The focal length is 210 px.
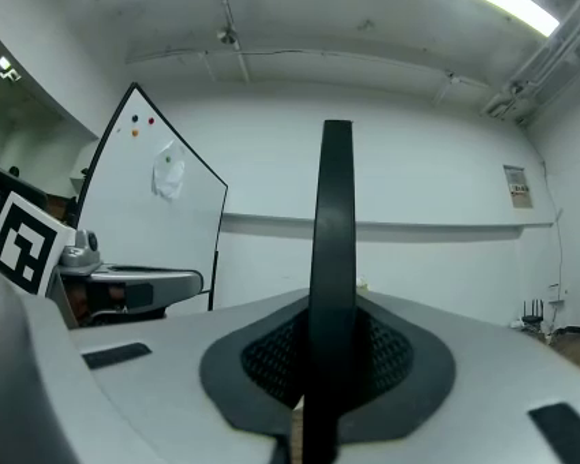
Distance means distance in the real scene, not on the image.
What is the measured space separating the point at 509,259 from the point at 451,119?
1.789 meters

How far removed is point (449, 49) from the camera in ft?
3.853

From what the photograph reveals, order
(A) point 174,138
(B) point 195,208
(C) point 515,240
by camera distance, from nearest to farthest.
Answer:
(A) point 174,138 → (B) point 195,208 → (C) point 515,240

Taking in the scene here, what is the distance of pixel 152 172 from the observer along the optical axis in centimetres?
89.3

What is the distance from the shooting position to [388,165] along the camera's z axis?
5.448 ft

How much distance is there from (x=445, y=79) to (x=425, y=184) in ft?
4.063

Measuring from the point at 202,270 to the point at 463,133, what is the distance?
288.6 cm

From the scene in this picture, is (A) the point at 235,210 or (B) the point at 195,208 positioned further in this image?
(A) the point at 235,210

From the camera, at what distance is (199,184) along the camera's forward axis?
4.379 ft

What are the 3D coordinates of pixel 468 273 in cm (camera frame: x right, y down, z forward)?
(168.8, 49.9, 155.7)

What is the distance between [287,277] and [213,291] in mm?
597

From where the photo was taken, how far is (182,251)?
4.000 ft

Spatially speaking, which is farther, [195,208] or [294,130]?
[294,130]

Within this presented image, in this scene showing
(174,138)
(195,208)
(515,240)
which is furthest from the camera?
(515,240)

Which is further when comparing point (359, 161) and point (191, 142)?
point (191, 142)

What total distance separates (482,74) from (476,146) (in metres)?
0.935

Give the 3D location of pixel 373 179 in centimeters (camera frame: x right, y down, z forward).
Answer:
(72.3, -45.2, 165.9)

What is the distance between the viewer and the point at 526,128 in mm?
1459

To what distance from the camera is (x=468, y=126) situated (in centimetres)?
161.0

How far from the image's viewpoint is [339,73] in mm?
1718

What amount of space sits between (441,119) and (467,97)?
21.16 inches

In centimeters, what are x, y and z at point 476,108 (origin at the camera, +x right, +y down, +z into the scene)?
(233.2, -150.7, 160.3)

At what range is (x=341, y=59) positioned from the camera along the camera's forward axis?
154.5cm
